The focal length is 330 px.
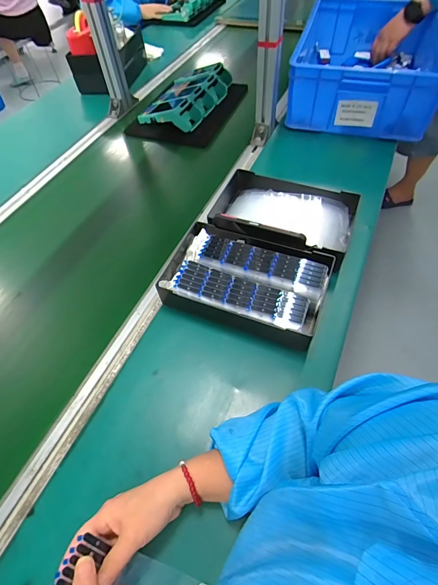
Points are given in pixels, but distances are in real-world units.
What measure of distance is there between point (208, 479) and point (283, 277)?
0.297 meters

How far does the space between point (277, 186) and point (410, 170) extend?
1.134 m

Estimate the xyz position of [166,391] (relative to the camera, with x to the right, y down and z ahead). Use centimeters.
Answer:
(-7.8, 14.6, 49.4)

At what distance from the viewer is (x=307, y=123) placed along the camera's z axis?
839mm

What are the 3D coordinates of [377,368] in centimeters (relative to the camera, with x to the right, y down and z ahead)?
(72.7, 34.9, 152.1)

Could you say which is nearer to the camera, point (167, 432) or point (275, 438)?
point (275, 438)

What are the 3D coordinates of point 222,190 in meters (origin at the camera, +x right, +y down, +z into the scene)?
(0.007, -0.210, 0.682)

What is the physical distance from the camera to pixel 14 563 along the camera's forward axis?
0.381 m

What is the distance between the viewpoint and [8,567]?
1.243 ft

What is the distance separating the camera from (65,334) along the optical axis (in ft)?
1.905

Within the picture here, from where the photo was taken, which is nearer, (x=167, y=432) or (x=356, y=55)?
(x=167, y=432)

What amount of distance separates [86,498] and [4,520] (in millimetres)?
101

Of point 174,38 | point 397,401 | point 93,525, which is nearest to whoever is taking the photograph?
point 397,401

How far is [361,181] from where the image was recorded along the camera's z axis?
751 mm

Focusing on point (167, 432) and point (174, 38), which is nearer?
point (167, 432)

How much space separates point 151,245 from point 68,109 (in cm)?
71.0

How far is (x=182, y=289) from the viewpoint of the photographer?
517 millimetres

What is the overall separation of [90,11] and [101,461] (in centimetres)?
97.2

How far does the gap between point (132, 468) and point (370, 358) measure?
1357 mm

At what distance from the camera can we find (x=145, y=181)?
0.866 metres

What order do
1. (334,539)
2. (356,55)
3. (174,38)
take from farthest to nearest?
(174,38), (356,55), (334,539)

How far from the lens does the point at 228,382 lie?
1.632 ft

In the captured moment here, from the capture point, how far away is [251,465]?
36.5cm
